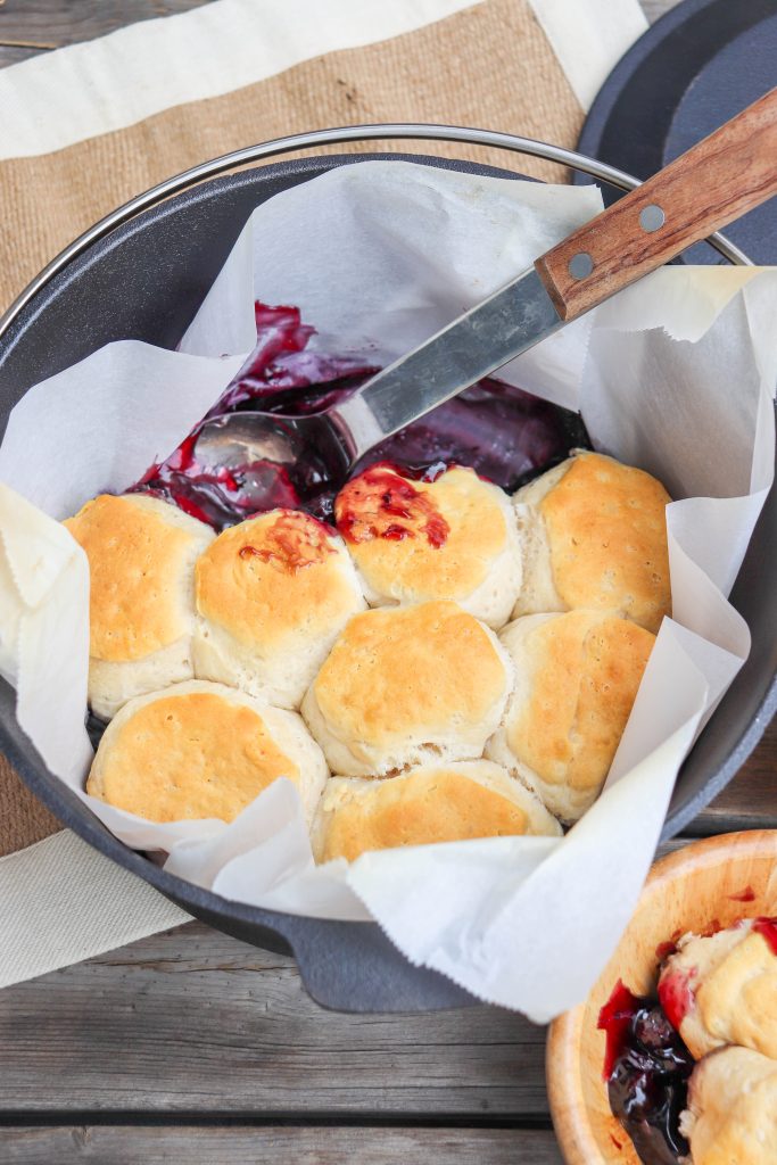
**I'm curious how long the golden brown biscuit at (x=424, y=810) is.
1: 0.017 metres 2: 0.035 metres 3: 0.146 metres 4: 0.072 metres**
4

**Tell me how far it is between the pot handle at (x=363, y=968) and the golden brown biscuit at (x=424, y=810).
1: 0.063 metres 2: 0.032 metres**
1

